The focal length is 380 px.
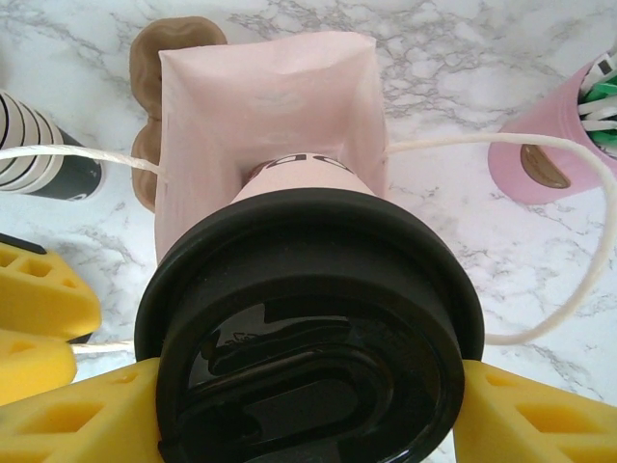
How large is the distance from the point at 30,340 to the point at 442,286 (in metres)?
0.125

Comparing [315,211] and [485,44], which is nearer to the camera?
[315,211]

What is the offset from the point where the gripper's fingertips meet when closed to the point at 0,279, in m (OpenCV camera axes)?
(-0.116, -0.019, 0.048)

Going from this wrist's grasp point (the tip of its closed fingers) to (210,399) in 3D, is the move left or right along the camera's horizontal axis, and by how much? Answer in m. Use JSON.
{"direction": "left", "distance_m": 0.021}

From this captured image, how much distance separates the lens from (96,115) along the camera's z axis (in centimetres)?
47.1

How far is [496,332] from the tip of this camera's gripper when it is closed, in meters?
0.409

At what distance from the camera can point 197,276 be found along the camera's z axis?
0.084 metres

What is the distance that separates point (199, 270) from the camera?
86 millimetres

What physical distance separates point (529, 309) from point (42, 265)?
1.520ft

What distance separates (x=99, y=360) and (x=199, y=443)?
43.2cm

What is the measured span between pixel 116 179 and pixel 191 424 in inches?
17.60

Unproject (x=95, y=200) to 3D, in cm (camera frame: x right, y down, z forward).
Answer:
(-25.9, -4.2, 46.0)

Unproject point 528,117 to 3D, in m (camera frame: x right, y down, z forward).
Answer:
(0.219, -0.116, 0.373)

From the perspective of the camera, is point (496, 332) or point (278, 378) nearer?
point (278, 378)

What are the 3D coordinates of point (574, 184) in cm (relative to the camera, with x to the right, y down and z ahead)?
(24.9, -4.7, 35.2)

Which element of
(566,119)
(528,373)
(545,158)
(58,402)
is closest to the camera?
(58,402)

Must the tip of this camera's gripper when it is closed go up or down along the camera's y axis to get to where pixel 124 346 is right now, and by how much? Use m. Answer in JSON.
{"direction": "down", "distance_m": 0.095}

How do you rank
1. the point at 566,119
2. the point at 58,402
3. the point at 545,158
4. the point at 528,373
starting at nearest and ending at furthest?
the point at 58,402, the point at 566,119, the point at 545,158, the point at 528,373

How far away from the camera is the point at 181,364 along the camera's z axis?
77mm

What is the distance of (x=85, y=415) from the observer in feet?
0.233

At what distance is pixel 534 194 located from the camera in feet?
1.330

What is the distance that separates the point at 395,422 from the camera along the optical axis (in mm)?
89

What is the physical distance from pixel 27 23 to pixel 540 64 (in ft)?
2.134

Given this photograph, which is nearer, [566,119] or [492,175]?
[566,119]

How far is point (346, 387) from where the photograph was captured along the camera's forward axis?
0.273 ft

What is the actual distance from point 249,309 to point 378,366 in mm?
31

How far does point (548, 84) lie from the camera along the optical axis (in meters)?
0.458
